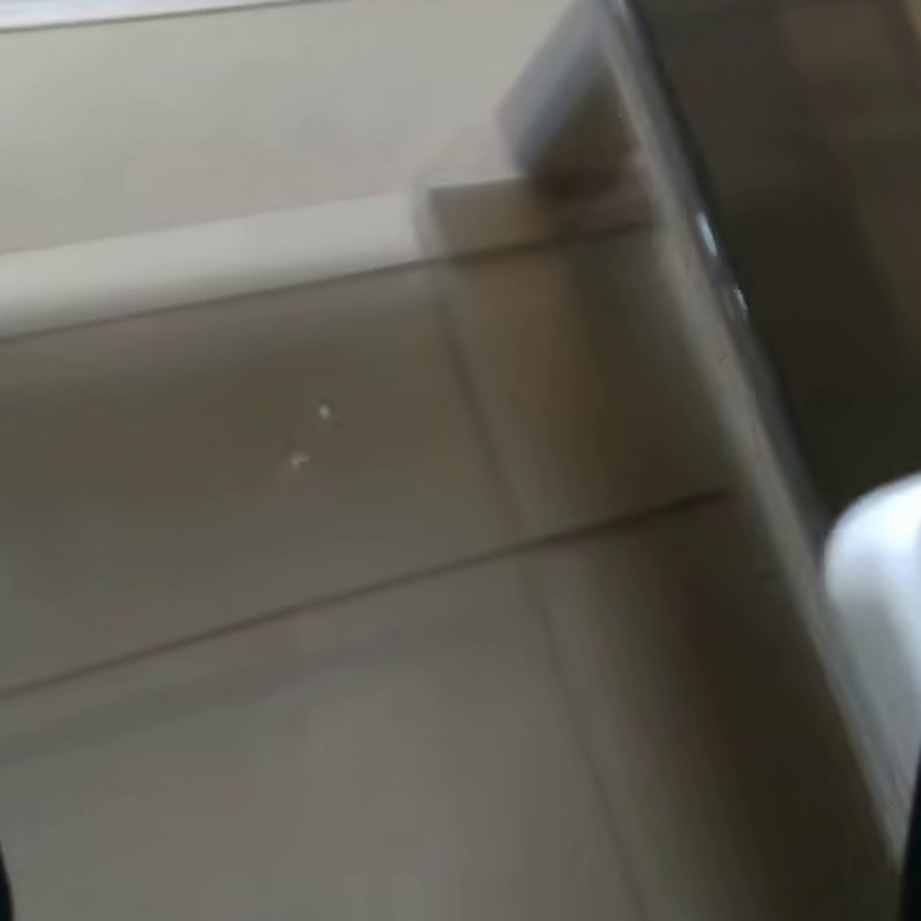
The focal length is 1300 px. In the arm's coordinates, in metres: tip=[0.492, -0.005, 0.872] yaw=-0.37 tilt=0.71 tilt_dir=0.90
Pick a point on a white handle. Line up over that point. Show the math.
White handle: at (898, 574)
Spot straight below the gripper: (226, 779)
Error right in the picture ≈ 0.056 m
Error up in the picture ≈ 0.021 m
Picture right, in the arm's axes = (cos(yaw), sin(yaw)) = (cos(-0.37), sin(-0.37)) = (0.932, -0.362)
Picture up, in the arm's axes = (-sin(yaw), cos(yaw)) = (0.362, 0.932)
Move = error right × picture right + error up × picture up = 0.056 × (0.932, -0.362) + 0.021 × (0.362, 0.932) = (0.060, -0.001) m
Target = tip + move = (0.492, -0.005) + (0.060, -0.001) = (0.552, -0.006) m
Length of the move = √(0.060² + (-0.001)²) = 0.060 m
Already lined up (within 0.02 m)? 0.060 ≥ 0.02, so no
